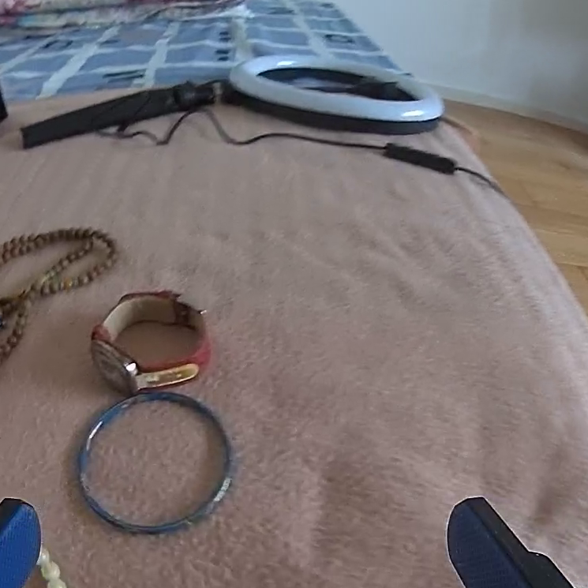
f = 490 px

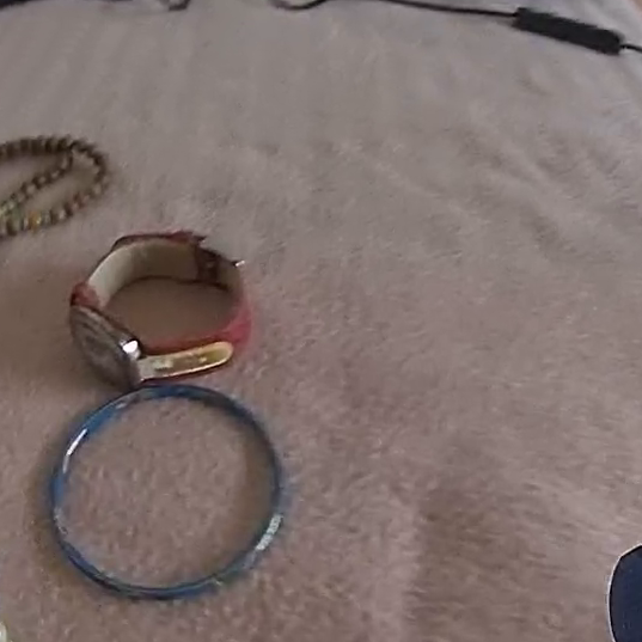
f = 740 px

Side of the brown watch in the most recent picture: left.
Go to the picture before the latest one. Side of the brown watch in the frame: left.
